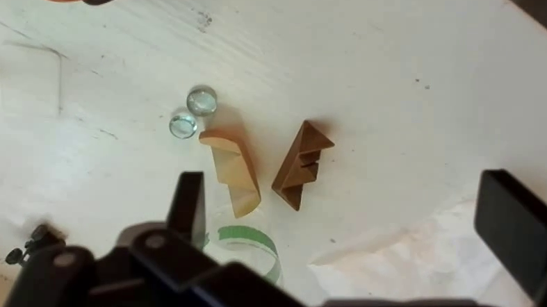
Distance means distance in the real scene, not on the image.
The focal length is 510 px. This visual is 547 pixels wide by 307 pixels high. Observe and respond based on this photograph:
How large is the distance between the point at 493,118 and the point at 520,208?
24.0 cm

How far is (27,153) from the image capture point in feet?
1.165

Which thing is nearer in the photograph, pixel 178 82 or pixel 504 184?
pixel 504 184

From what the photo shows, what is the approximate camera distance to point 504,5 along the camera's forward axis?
0.311 meters

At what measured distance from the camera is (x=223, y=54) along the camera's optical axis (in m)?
0.319

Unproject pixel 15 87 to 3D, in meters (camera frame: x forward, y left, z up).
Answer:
(0.324, 0.169, 0.043)

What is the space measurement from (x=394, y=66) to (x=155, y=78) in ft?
0.509

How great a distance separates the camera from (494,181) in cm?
15.1

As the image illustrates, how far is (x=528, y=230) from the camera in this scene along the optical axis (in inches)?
5.33

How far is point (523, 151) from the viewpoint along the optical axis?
1.235 ft

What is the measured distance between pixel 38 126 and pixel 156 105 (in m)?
0.084

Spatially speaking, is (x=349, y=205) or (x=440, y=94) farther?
(x=349, y=205)

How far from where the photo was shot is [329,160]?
1.223ft

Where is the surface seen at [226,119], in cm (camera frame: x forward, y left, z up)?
(34.7, 3.2, 2.4)

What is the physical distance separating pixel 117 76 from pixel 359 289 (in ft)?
0.872

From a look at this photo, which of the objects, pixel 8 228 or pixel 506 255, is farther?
pixel 8 228

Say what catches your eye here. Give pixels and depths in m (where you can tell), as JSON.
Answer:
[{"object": "green band", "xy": [248, 235]}, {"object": "crumpled white tissue", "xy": [411, 260], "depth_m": 0.422}]

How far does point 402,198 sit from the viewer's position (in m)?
0.398
